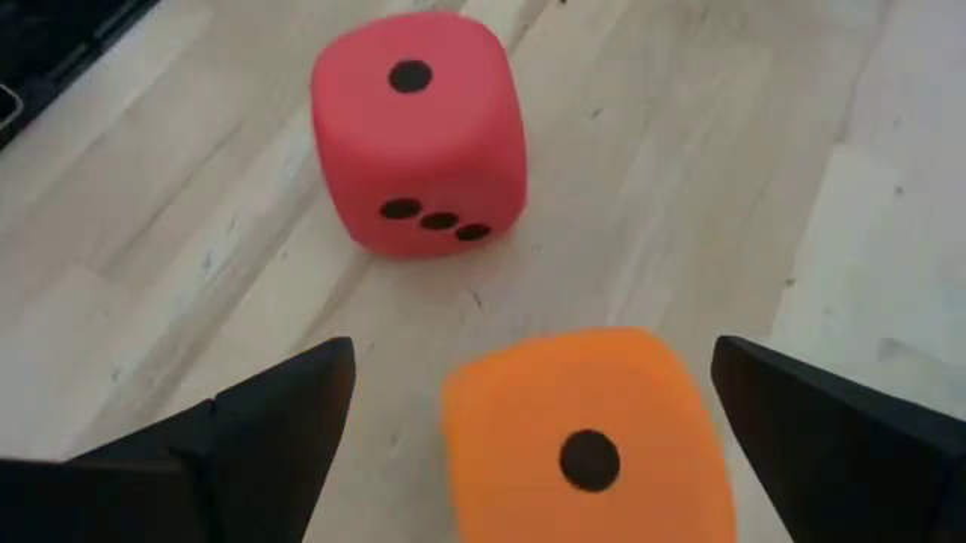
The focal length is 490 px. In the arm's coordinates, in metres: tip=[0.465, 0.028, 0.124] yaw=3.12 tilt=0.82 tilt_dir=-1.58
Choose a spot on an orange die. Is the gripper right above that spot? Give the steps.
Orange die: pixel (581, 438)
Going straight down, the gripper lands at: (523, 399)
Error right in the picture ~ 0.016 m
Error up in the picture ~ -0.011 m
Picture right, in the arm's axes = (cos(yaw), sin(yaw)) = (cos(3.12), sin(3.12)) = (-1.000, 0.022)
Picture up, in the arm's axes = (-sin(yaw), cos(yaw)) = (-0.022, -1.000)
Move = error right * picture right + error up * picture up = 0.016 * (-1.000, 0.022) + (-0.011) * (-0.022, -1.000) = (-0.016, 0.011) m
Target = tip + move = (0.465, 0.028) + (-0.016, 0.011) = (0.449, 0.039) m
Distance to move = sqrt((-0.016)**2 + 0.011**2) = 0.019 m
Lined up (within 0.02 m)? 0.019 < 0.02, so yes
